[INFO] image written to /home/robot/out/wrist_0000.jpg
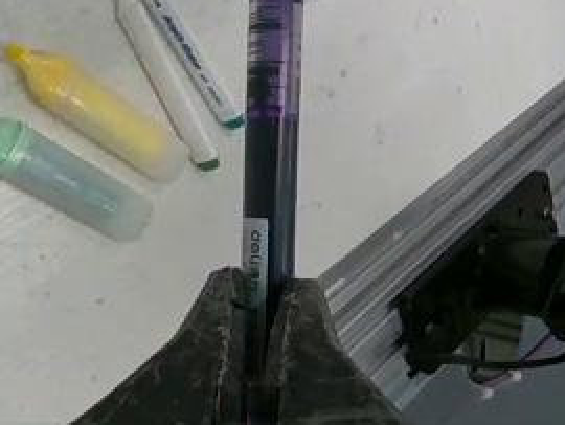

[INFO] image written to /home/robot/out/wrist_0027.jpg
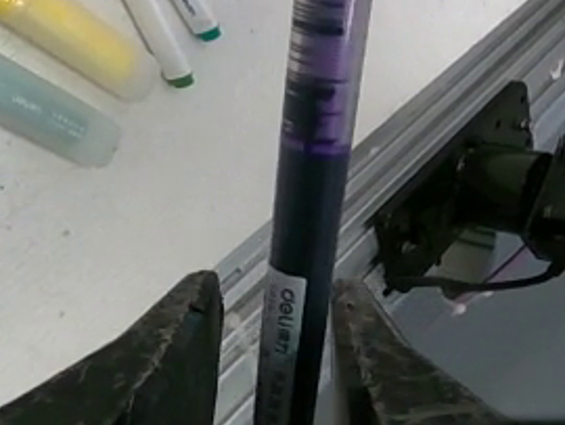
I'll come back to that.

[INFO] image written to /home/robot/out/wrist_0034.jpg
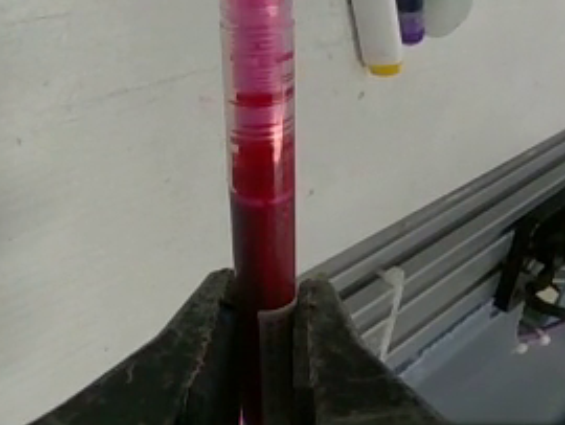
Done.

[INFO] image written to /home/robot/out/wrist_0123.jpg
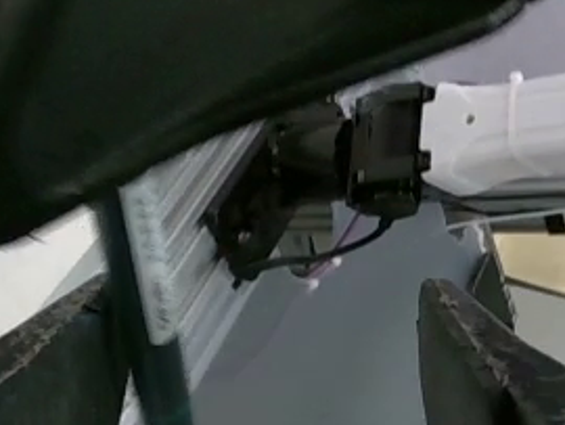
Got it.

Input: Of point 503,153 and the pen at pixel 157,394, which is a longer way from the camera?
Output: Point 503,153 is farther.
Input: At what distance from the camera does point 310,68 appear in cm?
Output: Depth: 10.9 cm.
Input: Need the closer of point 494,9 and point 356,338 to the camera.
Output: Should be point 494,9.
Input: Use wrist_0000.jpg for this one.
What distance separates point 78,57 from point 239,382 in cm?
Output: approx 30.6 cm
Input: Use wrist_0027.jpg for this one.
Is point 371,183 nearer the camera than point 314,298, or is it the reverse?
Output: It looks like point 314,298 is nearer.
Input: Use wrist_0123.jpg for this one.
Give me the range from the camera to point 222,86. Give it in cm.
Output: 10.5 cm, roughly.
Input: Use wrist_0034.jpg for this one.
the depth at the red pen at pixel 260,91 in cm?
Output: Looks like 11.3 cm.
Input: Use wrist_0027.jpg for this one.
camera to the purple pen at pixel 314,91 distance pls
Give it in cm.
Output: Its depth is about 10.8 cm.
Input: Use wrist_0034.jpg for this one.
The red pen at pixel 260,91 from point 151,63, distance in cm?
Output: Roughly 9.5 cm.
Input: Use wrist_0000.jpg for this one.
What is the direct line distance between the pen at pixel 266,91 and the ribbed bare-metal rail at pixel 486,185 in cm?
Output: I get 50.8 cm.
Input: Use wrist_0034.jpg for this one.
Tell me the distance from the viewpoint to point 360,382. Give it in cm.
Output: About 9.4 cm from the camera.
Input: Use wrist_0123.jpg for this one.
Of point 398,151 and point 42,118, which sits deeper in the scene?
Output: Point 398,151 is the more distant one.
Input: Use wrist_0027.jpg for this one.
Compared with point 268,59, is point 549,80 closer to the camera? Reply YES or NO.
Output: NO
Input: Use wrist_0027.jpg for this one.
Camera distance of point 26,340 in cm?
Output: It's roughly 36.2 cm from the lens.
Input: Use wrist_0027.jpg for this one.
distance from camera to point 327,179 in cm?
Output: 11.2 cm or so.
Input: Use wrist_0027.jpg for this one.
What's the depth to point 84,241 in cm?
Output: Its depth is about 37.5 cm.
